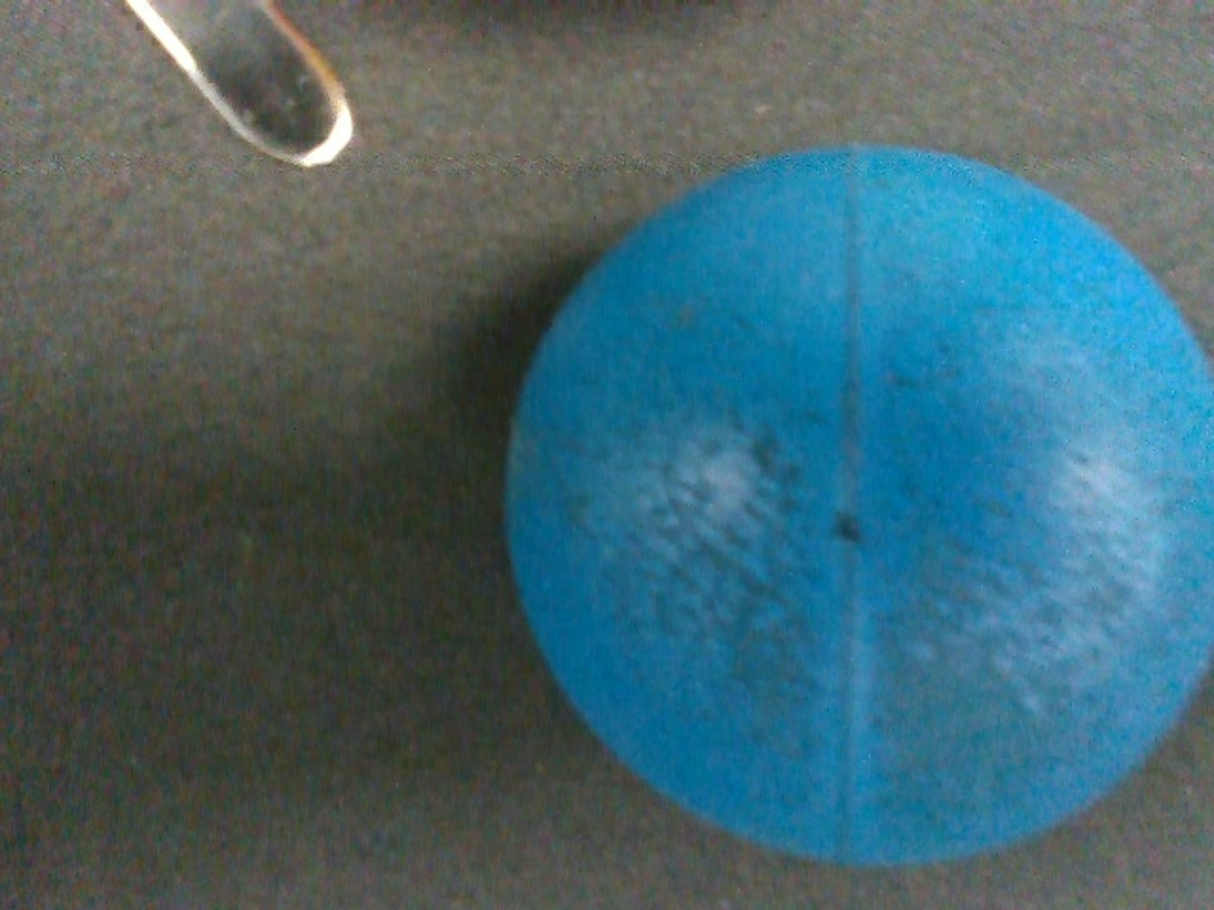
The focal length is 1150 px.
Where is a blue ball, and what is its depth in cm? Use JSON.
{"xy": [862, 478], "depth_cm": 7.9}
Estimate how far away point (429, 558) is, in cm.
13.8
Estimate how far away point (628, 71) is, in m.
0.14
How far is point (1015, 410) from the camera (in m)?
0.08
